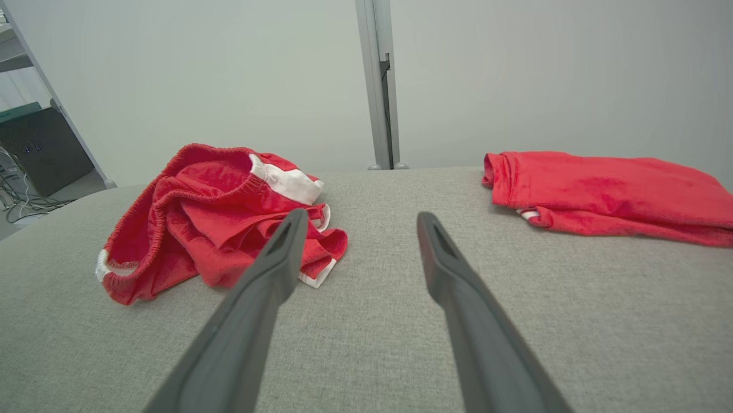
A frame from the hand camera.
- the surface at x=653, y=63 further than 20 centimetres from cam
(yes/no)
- Yes
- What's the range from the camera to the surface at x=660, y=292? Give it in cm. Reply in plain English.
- In camera coordinates, the surface at x=660, y=292 has a depth of 19.0 centimetres.
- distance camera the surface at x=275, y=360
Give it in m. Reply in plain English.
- The distance from the camera to the surface at x=275, y=360 is 0.188 metres.
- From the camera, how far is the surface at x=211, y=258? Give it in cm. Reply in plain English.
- In camera coordinates, the surface at x=211, y=258 has a depth of 22.8 centimetres.
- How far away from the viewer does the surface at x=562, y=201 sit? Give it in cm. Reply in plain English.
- The z-distance from the camera to the surface at x=562, y=201 is 26.2 centimetres.
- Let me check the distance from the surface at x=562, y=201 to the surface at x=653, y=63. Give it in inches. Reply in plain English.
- A string stretched from the surface at x=562, y=201 to the surface at x=653, y=63 would measure 20.0 inches.
